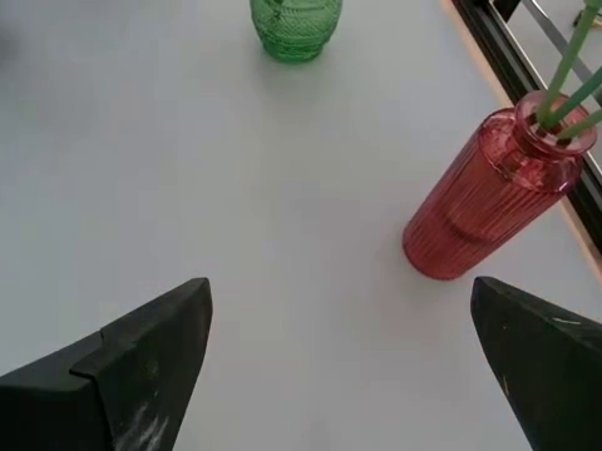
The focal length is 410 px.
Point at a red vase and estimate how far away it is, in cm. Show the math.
Location: (513, 173)
Endpoints: (461, 150), (531, 219)
Size in the image = √((531 − 461)² + (219 − 150)²) = 98 px
True size ≈ 4.8 cm
Depth = focal length × true size ÷ size in the image = 410 × 4.8 ÷ 98 = 20.1 cm
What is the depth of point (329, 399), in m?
0.237
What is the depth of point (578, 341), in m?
0.070
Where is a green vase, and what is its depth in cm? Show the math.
Location: (295, 23)
Endpoints: (256, 31), (334, 31)
Size in the image = 334 − 256 = 78 px
True size ≈ 6.4 cm
Depth = focal length × true size ÷ size in the image = 410 × 6.4 ÷ 78 = 33.6 cm
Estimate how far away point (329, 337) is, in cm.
25.3
